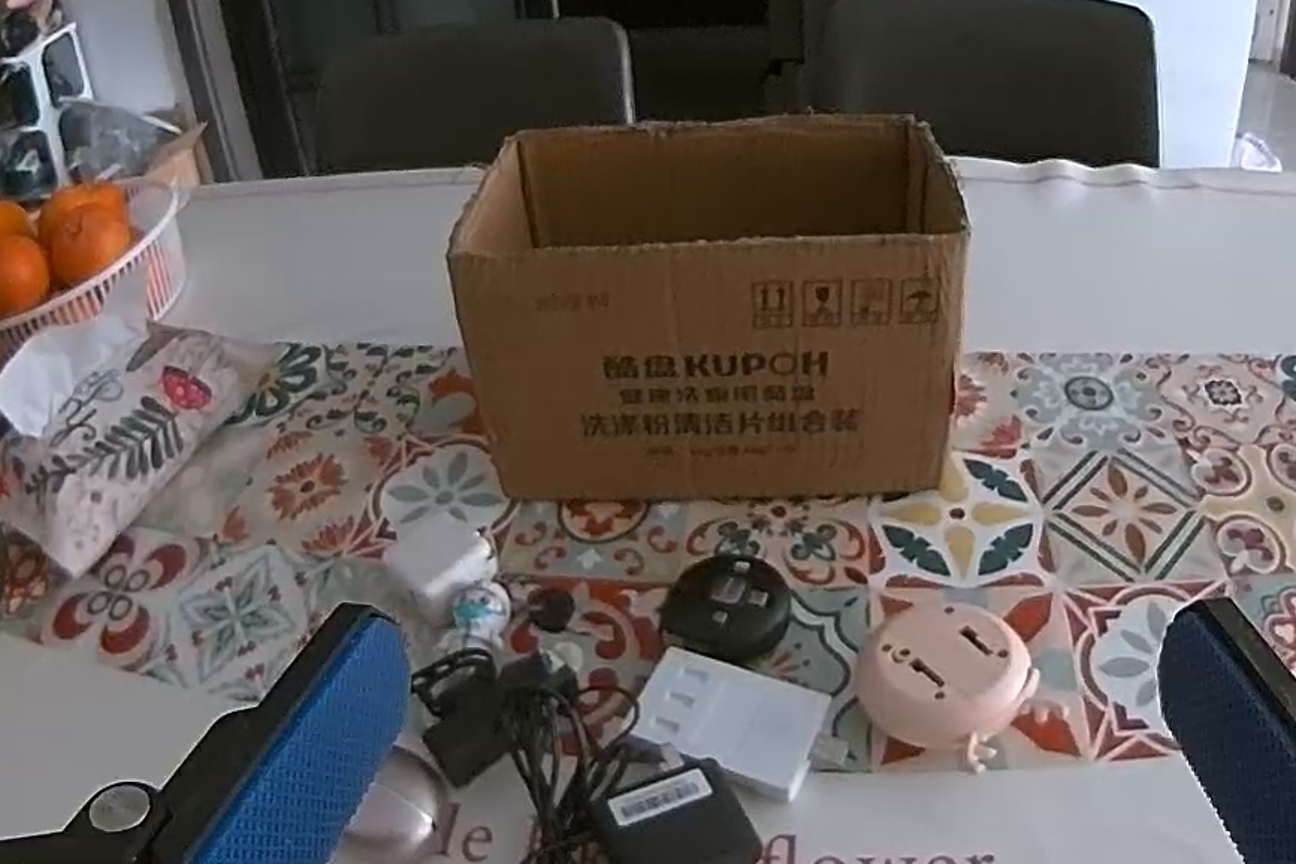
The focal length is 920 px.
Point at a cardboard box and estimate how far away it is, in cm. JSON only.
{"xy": [688, 311], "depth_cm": 39.7}
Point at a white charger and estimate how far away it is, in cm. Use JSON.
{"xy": [704, 710], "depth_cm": 35.6}
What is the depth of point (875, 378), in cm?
42.0
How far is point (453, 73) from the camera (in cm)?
87.5
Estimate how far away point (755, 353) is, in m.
0.410
